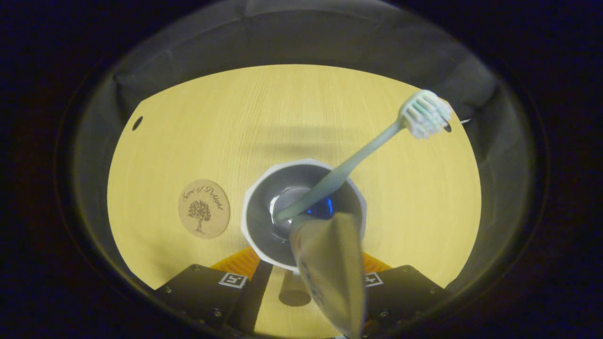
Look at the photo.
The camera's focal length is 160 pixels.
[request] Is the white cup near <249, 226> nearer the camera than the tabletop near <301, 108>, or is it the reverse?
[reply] It looks like the white cup is nearer.
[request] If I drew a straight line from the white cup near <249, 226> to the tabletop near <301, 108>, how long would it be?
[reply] About 206mm, straight-line.
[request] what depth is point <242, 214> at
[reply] Maybe 83mm.
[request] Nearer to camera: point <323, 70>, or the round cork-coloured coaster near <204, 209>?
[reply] That would be the round cork-coloured coaster near <204, 209>.
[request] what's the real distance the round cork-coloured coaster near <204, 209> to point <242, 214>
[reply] I get 132mm.
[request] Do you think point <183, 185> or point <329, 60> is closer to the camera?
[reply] Point <183, 185> is nearer the lens.
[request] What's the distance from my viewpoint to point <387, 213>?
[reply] Point <387, 213> sits about 175mm away.
